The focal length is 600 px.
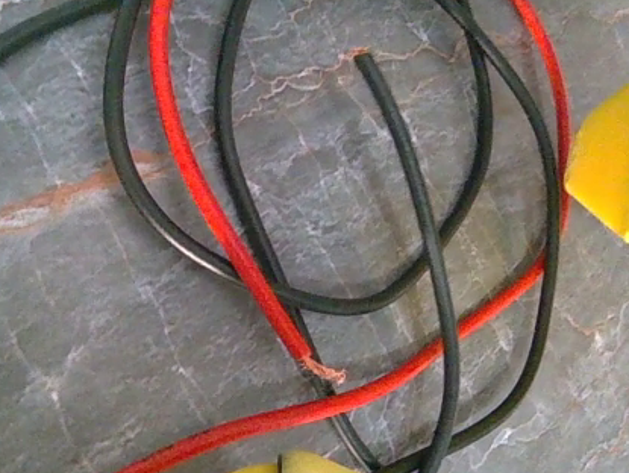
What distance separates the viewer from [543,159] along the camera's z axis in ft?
0.510

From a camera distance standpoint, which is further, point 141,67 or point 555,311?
point 555,311

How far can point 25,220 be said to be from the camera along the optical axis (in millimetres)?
90

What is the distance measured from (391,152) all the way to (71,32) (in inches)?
2.70

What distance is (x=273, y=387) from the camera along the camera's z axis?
0.353 feet

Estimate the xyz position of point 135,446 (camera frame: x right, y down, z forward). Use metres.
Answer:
(-0.029, 0.034, 0.093)

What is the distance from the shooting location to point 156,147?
0.104 m

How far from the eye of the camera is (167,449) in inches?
3.70

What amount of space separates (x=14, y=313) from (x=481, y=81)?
0.118 meters

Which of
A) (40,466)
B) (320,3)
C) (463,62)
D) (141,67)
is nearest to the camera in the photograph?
(40,466)

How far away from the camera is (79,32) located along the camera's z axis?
0.330 ft

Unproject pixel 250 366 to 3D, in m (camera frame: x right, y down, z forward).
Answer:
(-0.011, 0.023, 0.106)

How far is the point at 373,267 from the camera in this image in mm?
125

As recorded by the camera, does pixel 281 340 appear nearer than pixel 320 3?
Yes

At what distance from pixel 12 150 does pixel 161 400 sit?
4.6cm

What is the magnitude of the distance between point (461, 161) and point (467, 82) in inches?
0.83

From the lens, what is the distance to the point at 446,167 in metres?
0.141

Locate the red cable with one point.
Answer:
(190, 166)
